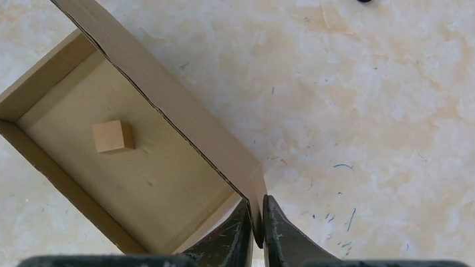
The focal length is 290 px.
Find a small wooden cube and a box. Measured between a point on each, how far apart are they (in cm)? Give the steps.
Small wooden cube: at (113, 131), depth ≈ 25.3 cm
Box: at (154, 191), depth ≈ 27.7 cm
Gap in the image plane ≈ 6.2 cm
Depth gap = 27.7 − 25.3 = 2.4 cm
Total distance = √(gap in the image plane² + depth gap²) = √(6.2² + 2.4²) = 6.6 cm
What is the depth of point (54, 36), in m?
0.276
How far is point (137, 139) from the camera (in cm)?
27.7
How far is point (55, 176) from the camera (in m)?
0.261
